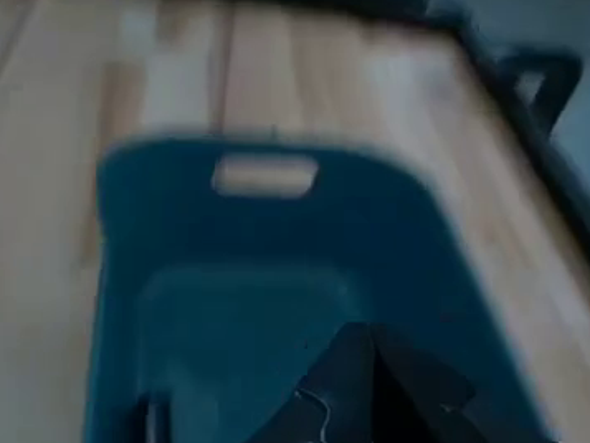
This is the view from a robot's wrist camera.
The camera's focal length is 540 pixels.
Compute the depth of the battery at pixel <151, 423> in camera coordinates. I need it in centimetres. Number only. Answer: 21.1
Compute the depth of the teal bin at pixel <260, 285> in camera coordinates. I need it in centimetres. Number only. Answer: 27.8
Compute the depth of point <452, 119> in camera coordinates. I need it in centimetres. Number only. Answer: 44.4
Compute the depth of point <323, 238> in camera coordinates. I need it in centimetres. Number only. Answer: 27.4
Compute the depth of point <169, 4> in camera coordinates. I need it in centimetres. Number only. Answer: 48.3
